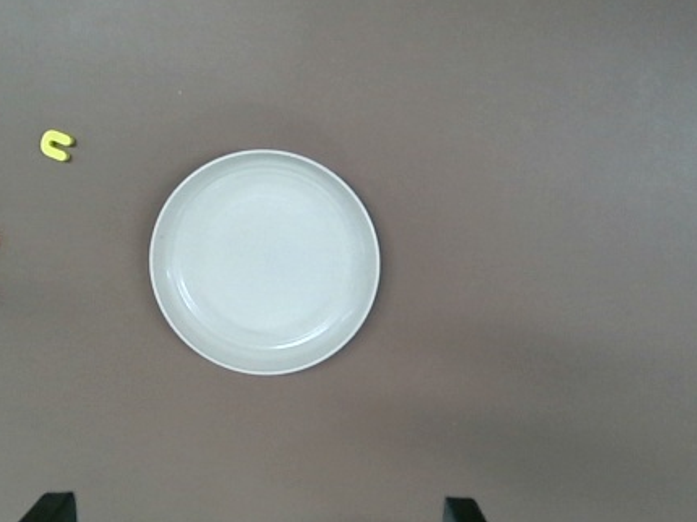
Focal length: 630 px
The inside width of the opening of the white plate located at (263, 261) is 18.8 cm.
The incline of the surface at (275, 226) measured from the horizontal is 1°.
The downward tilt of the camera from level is 79°.
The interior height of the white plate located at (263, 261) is 1.7 cm.
